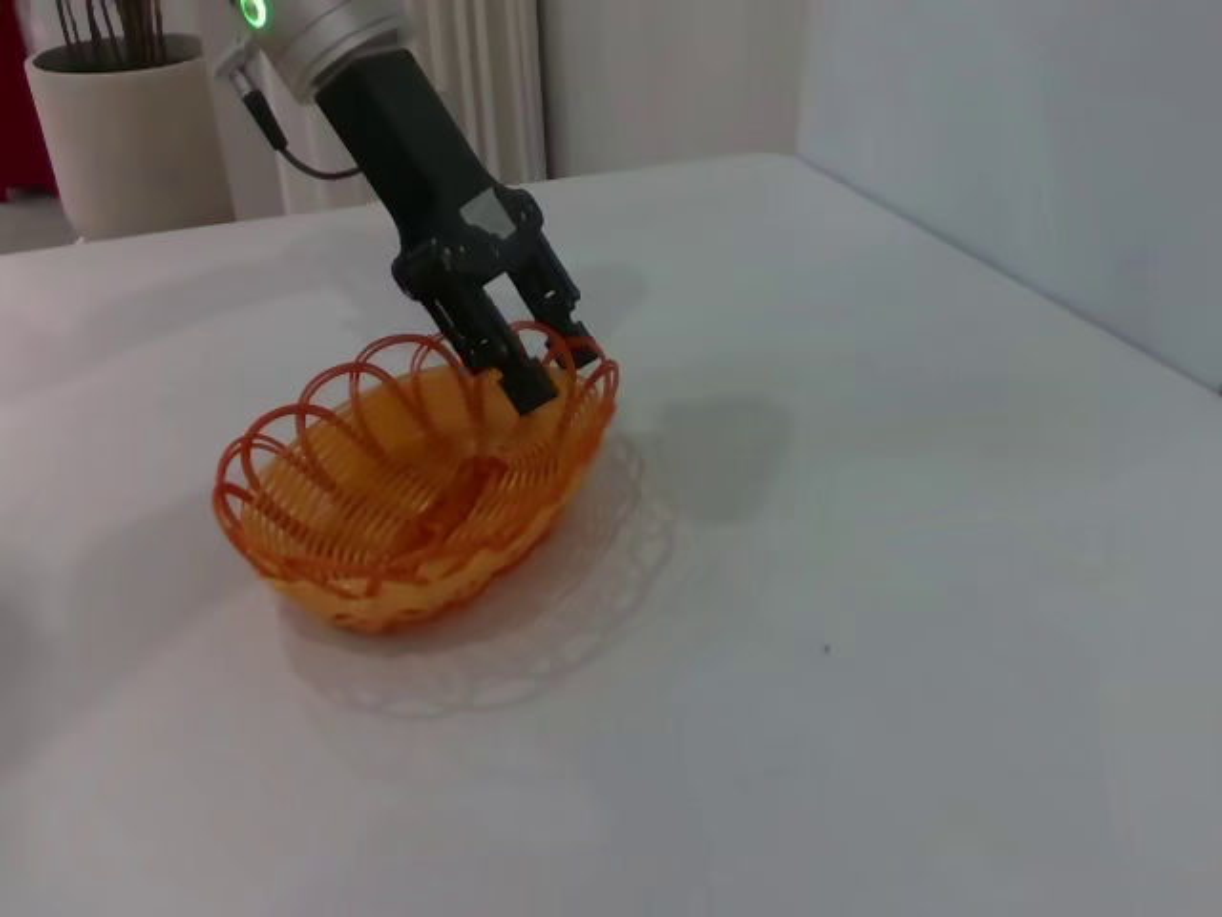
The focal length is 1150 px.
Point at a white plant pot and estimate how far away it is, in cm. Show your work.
Pixel: (134, 144)
Endpoints: (50, 152), (215, 120)
Span in the image = sqrt((215 - 50)^2 + (152 - 120)^2) = 168 px
Physical span ≈ 27.1 cm
Distance = focal length * physical span / span in the image = 1150 * 27.1 / 168 = 185.5 cm
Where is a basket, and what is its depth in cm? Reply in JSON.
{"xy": [405, 495], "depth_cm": 45.8}
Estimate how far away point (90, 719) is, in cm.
36.5
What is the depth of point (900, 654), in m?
0.382
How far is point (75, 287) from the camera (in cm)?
66.8
